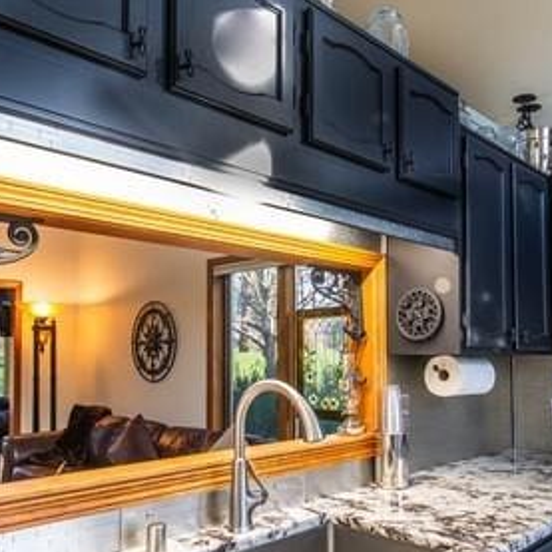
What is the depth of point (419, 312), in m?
2.18
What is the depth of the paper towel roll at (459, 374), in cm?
227.9
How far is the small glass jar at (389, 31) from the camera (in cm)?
206.8
